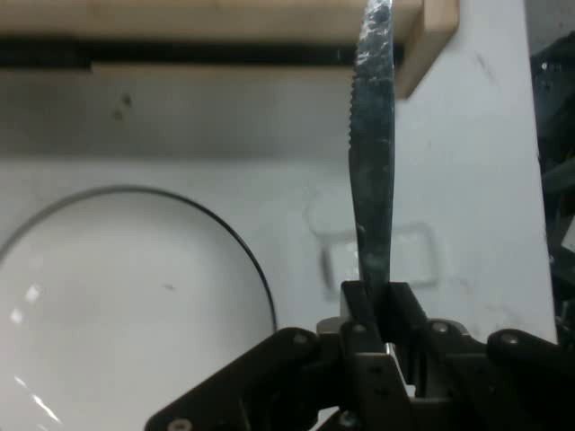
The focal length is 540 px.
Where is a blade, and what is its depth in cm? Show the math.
Position in the image: (372, 121)
Opposite edges: (349, 154), (393, 154)
Apparent size = 393 − 349 = 44 px
True size ≈ 1.4 cm
Depth = focal length × true size / apparent size = 540 × 1.4 / 44 = 17.2 cm
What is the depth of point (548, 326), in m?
0.345
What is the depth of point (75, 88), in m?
0.363
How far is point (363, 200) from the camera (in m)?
0.178
